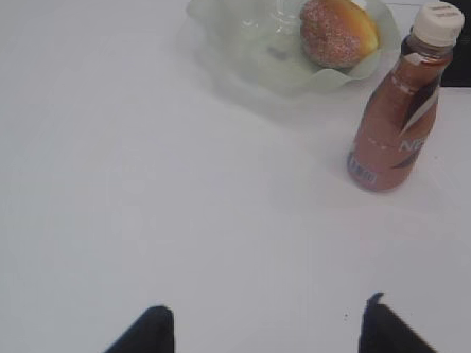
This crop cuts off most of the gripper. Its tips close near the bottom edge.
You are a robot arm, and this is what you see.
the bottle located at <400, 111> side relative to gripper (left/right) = right
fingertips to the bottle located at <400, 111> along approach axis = 30.3 cm
